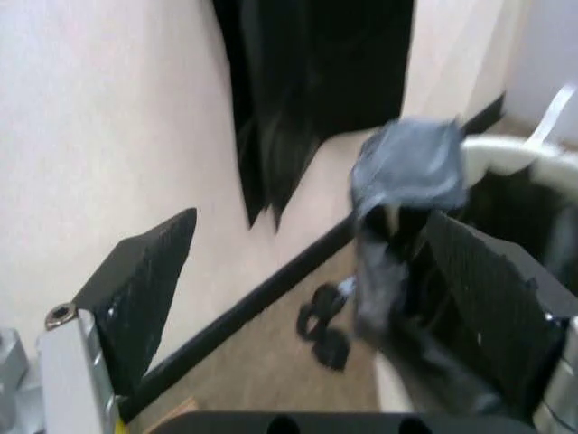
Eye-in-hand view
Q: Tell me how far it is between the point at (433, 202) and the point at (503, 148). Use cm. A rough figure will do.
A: roughly 14 centimetres
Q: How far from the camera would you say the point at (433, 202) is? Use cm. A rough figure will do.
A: roughly 27 centimetres
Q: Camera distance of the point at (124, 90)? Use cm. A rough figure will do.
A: roughly 33 centimetres
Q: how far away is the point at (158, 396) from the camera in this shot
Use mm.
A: roughly 535 millimetres
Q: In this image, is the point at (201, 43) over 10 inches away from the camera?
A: yes
